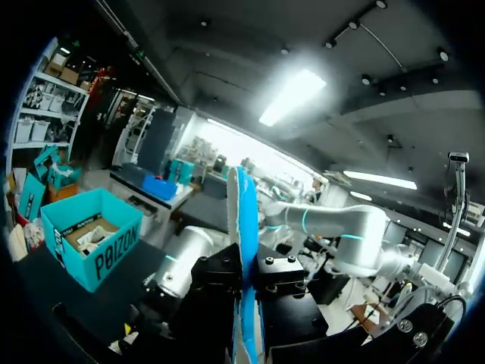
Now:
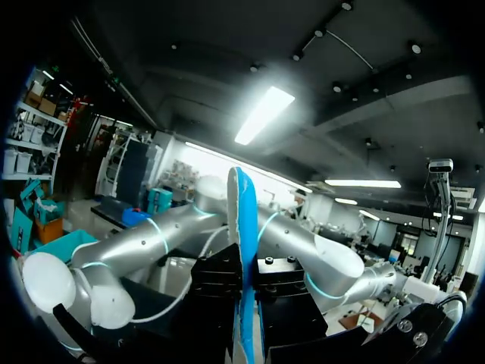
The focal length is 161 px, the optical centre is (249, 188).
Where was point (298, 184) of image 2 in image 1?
[316, 172]
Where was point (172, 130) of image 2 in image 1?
[195, 106]
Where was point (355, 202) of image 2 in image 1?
[370, 199]
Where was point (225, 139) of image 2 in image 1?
[249, 119]
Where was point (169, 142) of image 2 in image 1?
[191, 118]
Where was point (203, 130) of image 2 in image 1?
[227, 108]
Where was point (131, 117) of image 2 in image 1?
[153, 91]
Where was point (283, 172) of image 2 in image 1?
[303, 158]
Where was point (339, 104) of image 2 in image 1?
[366, 96]
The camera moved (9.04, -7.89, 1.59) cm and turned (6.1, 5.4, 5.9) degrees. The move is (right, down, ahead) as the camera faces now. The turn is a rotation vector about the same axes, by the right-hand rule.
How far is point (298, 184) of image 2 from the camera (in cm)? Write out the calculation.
Same point in image 1: (316, 172)
Lens distortion: small
Without the rotation = (316, 172) rotated by (-6.1, -5.4, -5.9) degrees = (297, 184)
Parallax in x = 297 - 298 = -1 px, too small to triangulate
Depth by eye ≈ 644.7 cm
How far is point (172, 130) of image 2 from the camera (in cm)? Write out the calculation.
Same point in image 1: (195, 106)
Lens distortion: too large to triangulate
Depth by eye ≈ 574.3 cm
